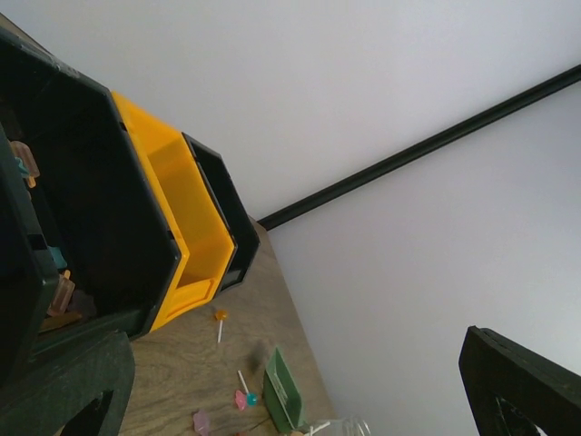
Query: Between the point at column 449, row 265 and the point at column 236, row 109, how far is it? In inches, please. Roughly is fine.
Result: 24 inches
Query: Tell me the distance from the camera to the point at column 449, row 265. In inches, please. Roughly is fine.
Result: 33 inches
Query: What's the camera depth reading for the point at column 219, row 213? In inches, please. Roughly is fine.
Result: 15 inches
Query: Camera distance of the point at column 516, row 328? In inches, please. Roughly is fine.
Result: 30 inches
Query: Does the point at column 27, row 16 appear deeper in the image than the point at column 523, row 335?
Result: no
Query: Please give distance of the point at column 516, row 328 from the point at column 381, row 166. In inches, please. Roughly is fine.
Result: 19 inches
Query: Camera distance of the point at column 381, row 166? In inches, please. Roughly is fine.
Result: 37 inches
